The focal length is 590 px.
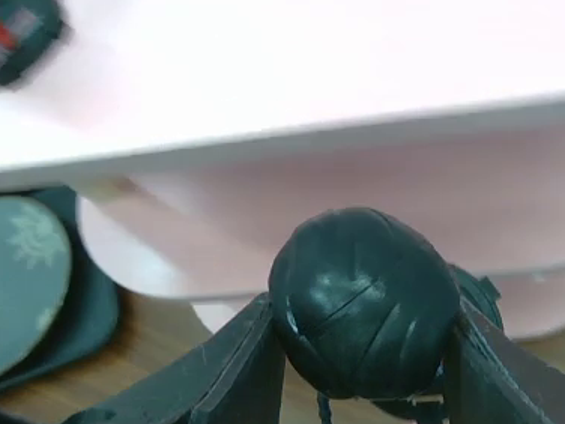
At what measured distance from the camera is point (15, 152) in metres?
0.243

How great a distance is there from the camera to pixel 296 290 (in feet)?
0.389

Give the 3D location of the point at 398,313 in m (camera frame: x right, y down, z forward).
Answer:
(0.022, 0.019, 0.110)

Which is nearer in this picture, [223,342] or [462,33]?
[223,342]

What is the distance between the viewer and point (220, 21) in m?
0.242

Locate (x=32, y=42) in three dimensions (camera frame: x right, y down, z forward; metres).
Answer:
(-0.101, -0.069, 0.260)

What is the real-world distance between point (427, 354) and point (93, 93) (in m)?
0.181

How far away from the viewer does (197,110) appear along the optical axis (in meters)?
0.224

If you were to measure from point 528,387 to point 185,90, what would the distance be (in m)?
0.180

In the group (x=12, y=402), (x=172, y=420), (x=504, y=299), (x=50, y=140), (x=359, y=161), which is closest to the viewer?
(x=172, y=420)

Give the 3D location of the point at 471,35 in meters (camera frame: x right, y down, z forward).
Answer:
(0.066, -0.062, 0.202)

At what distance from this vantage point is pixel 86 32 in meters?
0.262

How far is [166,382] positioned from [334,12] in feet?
0.568

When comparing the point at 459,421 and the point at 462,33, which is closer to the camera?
the point at 459,421

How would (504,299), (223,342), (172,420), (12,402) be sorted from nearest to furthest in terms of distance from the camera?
(172,420) < (223,342) < (504,299) < (12,402)

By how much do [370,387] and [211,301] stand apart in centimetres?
27.6

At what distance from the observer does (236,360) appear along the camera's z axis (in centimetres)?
9.9

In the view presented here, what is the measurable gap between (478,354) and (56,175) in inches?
7.55

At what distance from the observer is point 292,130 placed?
0.684 feet

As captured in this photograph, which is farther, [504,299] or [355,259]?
[504,299]

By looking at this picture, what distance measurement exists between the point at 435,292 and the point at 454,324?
0.037 feet

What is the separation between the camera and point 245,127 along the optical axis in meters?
0.214

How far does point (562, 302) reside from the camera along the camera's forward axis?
1.524ft
